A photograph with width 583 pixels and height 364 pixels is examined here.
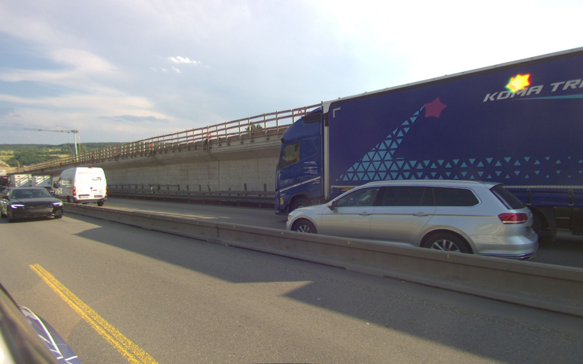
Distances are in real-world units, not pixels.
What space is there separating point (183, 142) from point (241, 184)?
769cm

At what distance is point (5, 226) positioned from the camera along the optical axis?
37.8 ft

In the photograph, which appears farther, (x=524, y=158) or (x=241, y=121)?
(x=241, y=121)

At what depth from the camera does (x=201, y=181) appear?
91.9ft

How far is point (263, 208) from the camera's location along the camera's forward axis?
18.5 m

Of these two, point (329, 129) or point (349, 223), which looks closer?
point (349, 223)

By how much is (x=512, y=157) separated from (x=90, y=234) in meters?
11.5

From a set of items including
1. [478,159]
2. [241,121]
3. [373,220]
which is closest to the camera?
[373,220]

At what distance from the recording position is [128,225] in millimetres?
11244

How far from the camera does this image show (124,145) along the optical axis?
36639mm

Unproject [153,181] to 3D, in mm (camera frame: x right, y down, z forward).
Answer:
(-15224, 65, 34503)

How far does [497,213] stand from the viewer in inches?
169

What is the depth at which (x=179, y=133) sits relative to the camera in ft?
92.1

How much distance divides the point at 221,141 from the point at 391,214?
20512 millimetres

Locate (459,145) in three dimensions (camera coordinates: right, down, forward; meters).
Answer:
(4.14, -0.82, 7.24)

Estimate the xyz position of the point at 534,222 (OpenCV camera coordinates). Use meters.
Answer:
(3.27, 0.54, 4.00)

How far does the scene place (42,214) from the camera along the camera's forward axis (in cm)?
1405

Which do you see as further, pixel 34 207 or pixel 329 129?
pixel 34 207

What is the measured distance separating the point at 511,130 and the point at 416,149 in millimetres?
2019

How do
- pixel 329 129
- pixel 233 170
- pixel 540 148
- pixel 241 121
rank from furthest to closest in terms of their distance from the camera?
1. pixel 233 170
2. pixel 241 121
3. pixel 329 129
4. pixel 540 148

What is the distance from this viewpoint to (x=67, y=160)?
181ft

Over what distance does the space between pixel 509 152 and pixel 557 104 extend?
3.94 ft

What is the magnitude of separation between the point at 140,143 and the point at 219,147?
47.9 feet
